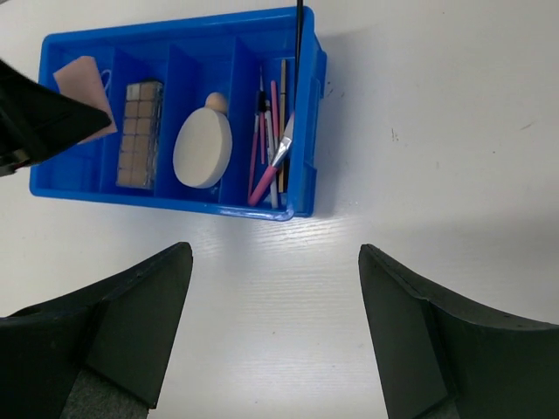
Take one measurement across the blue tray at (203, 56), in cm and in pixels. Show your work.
Real size: about 19.5 cm
Opposite edges: (170, 209), (187, 19)
Size in the image = sqrt((187 - 170)^2 + (209 - 19)^2) = 191 px
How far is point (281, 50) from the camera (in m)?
0.38
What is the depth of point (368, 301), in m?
0.13
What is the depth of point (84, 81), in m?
0.33
